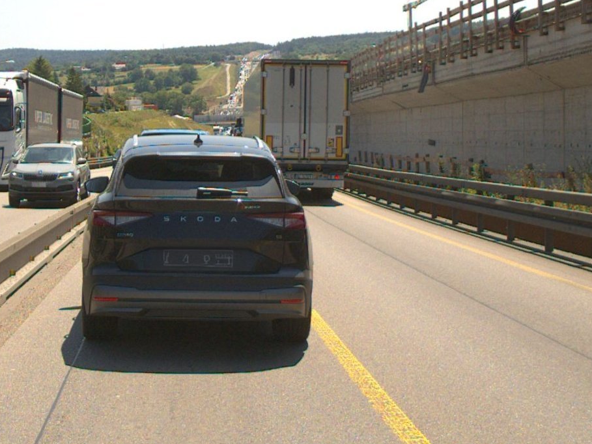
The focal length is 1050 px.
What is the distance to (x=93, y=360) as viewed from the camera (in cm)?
757

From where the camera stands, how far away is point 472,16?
32142 millimetres

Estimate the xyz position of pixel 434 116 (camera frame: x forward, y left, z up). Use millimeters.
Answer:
(42364, -5468, 4019)

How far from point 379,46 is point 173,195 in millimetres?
40574

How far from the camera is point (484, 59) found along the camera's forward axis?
31529 millimetres

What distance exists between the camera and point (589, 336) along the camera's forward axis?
9.21 metres

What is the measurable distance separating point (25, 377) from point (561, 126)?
23.4m

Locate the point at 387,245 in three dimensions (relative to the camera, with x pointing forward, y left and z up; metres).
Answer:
(17.45, -1.47, -0.35)

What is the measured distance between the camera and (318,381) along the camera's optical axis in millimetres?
7140

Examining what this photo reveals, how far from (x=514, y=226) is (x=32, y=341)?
14895 millimetres

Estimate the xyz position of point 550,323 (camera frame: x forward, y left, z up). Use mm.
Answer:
(9764, -2251, -854)

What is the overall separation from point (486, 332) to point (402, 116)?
131 feet

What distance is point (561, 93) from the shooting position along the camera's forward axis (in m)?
28.4

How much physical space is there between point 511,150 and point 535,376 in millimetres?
25993

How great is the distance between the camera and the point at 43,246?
13.8 m

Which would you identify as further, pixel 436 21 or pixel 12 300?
pixel 436 21

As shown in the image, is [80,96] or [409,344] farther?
[80,96]

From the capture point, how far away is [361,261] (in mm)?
14776

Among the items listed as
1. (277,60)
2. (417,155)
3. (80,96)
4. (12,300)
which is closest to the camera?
(12,300)

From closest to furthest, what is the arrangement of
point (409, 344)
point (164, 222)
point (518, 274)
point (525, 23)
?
point (164, 222) → point (409, 344) → point (518, 274) → point (525, 23)

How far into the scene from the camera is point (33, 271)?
1213cm

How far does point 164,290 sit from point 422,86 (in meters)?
31.3

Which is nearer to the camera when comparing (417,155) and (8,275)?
(8,275)
